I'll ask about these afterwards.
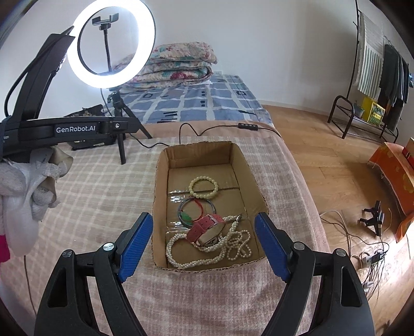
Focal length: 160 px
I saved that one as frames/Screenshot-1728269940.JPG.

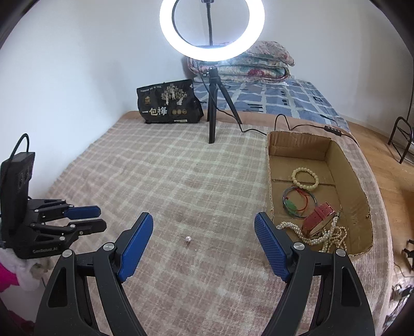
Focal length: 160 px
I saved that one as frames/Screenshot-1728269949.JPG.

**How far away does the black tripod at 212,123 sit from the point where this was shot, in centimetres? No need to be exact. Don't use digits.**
Forty-one centimetres

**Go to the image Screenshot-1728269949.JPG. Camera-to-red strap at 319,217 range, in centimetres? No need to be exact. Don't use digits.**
Sixteen centimetres

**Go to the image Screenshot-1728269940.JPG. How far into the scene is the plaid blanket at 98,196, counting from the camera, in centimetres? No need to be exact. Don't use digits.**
Thirty-three centimetres

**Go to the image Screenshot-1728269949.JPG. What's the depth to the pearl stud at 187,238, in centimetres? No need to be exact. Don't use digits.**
Twenty-three centimetres

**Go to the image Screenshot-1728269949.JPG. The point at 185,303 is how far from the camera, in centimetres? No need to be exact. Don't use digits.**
Sixteen centimetres

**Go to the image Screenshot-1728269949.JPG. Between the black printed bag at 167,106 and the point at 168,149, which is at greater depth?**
The black printed bag at 167,106

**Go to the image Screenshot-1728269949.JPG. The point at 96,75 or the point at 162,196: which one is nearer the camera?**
The point at 162,196

